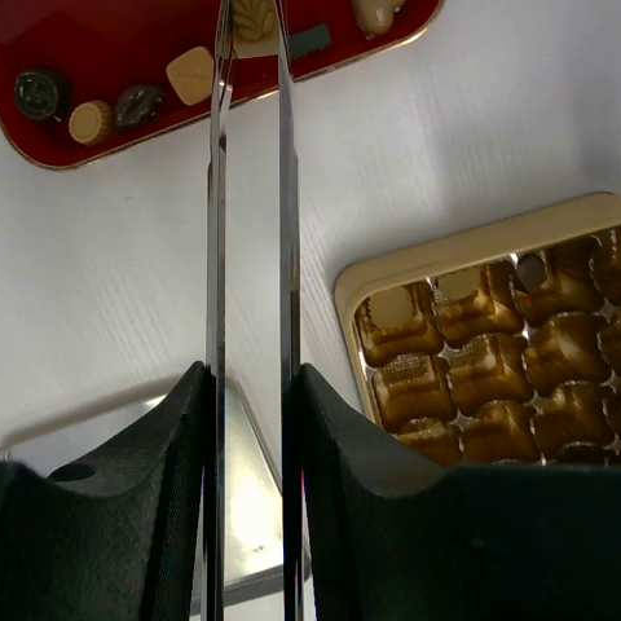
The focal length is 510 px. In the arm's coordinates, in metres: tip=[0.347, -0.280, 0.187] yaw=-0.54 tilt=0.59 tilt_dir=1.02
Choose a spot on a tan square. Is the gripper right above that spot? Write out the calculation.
Tan square: at (189, 71)
Spot straight below the gripper: (253, 265)
Error right in the image ≈ -0.033 m
Error up in the image ≈ 0.105 m
Image right, in the arm's axes = (cos(yaw), sin(yaw)) = (cos(-0.54), sin(-0.54)) = (0.858, -0.514)
Image up, in the arm's axes = (-sin(yaw), cos(yaw)) = (0.514, 0.858)
Move = error right × image right + error up × image up = -0.033 × (0.858, -0.514) + 0.105 × (0.514, 0.858) = (0.026, 0.107) m
Goal = tip + move = (0.347, -0.280) + (0.026, 0.107) = (0.373, -0.173) m
Distance to move = √(0.026² + 0.107²) = 0.110 m
Lined up (within 0.02 m)? 0.110 ≥ 0.02, so no
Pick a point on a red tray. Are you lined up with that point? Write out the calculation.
Red tray: at (109, 45)
Spot straight below the gripper: (253, 265)
Error right in the image ≈ -0.076 m
Error up in the image ≈ 0.120 m
Image right, in the arm's axes = (cos(yaw), sin(yaw)) = (cos(-0.54), sin(-0.54)) = (0.858, -0.514)
Image up, in the arm's axes = (-sin(yaw), cos(yaw)) = (0.514, 0.858)
Move = error right × image right + error up × image up = -0.076 × (0.858, -0.514) + 0.120 × (0.514, 0.858) = (-0.004, 0.142) m
Goal = tip + move = (0.347, -0.280) + (-0.004, 0.142) = (0.343, -0.138) m
Distance to move = √((-0.004)² + 0.142²) = 0.142 m
Lined up (within 0.02 m)? 0.142 ≥ 0.02, so no
